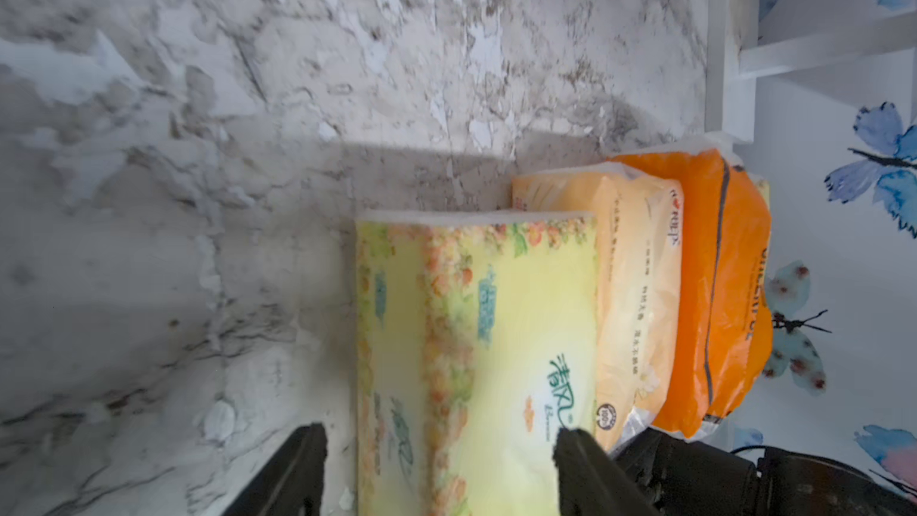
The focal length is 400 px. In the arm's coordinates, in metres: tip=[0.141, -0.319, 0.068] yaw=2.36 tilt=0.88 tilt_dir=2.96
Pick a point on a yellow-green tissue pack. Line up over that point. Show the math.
Yellow-green tissue pack: at (481, 382)
Spot straight below the gripper: (318, 375)
Offset right in the image: about 0.024 m
Offset up in the image: about 0.006 m
Image right, in the arm's axes = (cos(yaw), sin(yaw)) = (cos(2.36), sin(2.36)) = (-0.710, 0.704)
Image up, in the arm's axes = (-sin(yaw), cos(yaw)) = (-0.704, -0.710)
Move = offset right * image right + offset up * image up = 0.024 * (-0.710, 0.704) + 0.006 * (-0.704, -0.710) = (-0.021, 0.013) m
New position = tip + move = (0.141, -0.319) + (-0.021, 0.013) = (0.120, -0.306) m
Distance to move = sqrt((-0.021)^2 + 0.013^2) = 0.025 m
Lined up already (within 0.02 m)? 0.025 >= 0.02, so no
